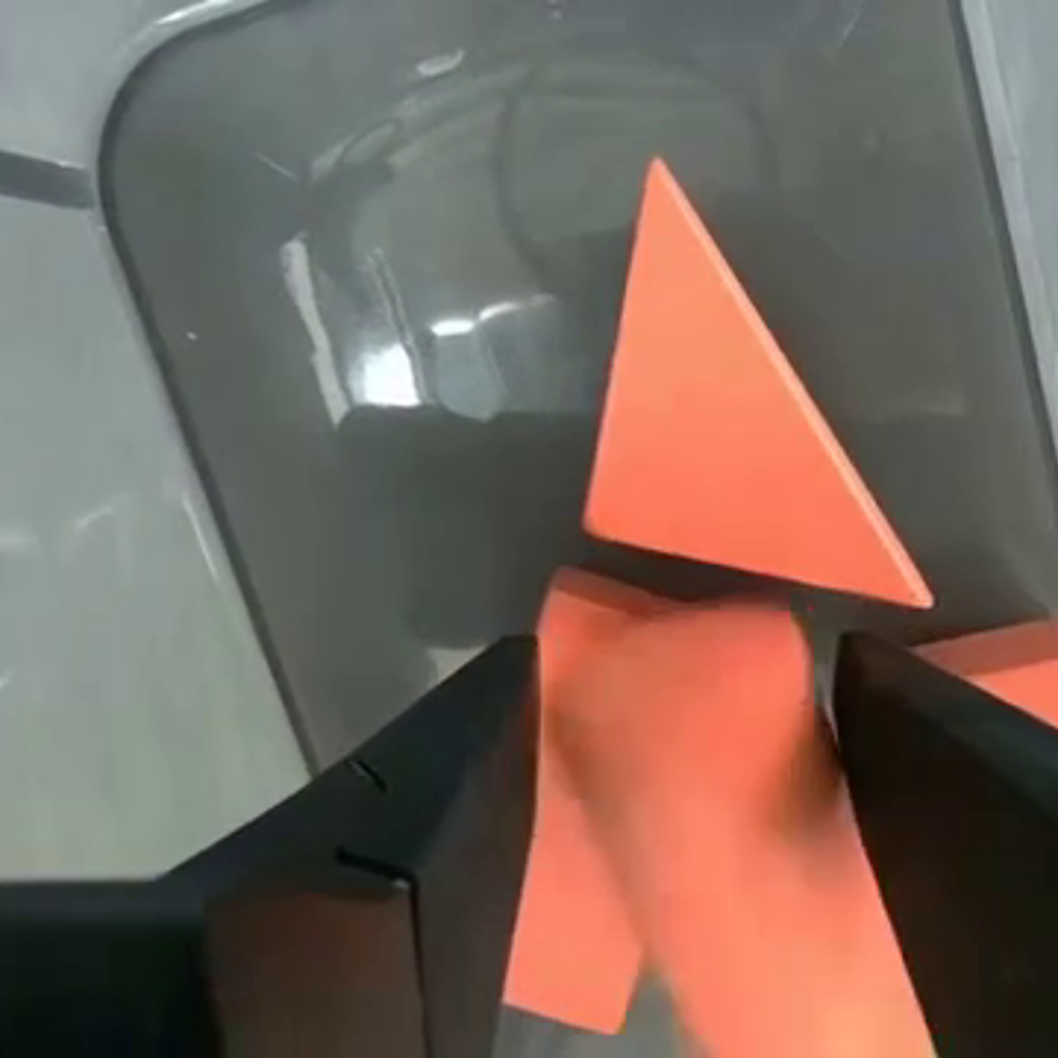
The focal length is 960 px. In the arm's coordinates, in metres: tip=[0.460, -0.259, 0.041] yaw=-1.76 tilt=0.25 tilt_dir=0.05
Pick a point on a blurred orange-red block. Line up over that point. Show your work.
Blurred orange-red block: at (700, 856)
Spot straight below the gripper: (710, 684)
Offset right in the picture ≈ 0.000 m
Offset up in the picture ≈ -0.019 m
Picture right, in the arm's axes = (cos(yaw), sin(yaw)) = (cos(-1.76), sin(-1.76)) = (-0.188, -0.982)
Picture up, in the arm's axes = (-sin(yaw), cos(yaw)) = (0.982, -0.188)
Move = offset right × picture right + offset up × picture up = 0.000 × (-0.188, -0.982) + (-0.019) × (0.982, -0.188) = (-0.019, 0.004) m
New position = tip + move = (0.460, -0.259) + (-0.019, 0.004) = (0.441, -0.255) m
Distance to move = √((-0.019)² + 0.004²) = 0.019 m
Already lined up (within 0.02 m)? 0.019 < 0.02, so yes
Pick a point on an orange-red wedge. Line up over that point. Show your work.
Orange-red wedge: at (715, 409)
Spot straight below the gripper: (710, 684)
Offset right in the picture ≈ 0.000 m
Offset up in the picture ≈ 0.031 m
Picture right, in the arm's axes = (cos(yaw), sin(yaw)) = (cos(-1.76), sin(-1.76)) = (-0.188, -0.982)
Picture up, in the arm's axes = (-sin(yaw), cos(yaw)) = (0.982, -0.188)
Move = offset right × picture right + offset up × picture up = 0.000 × (-0.188, -0.982) + 0.031 × (0.982, -0.188) = (0.030, -0.006) m
New position = tip + move = (0.460, -0.259) + (0.030, -0.006) = (0.490, -0.265) m
Distance to move = √(0.030² + (-0.006)²) = 0.031 m
Already lined up (within 0.02 m)? 0.031 ≥ 0.02, so no
